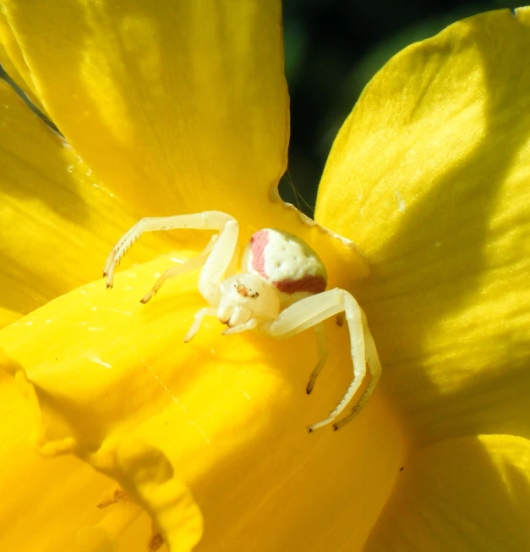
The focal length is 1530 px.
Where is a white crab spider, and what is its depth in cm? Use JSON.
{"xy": [265, 292], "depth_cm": 10.1}
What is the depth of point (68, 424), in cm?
8.1
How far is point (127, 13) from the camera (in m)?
0.088
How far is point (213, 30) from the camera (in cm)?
8.8
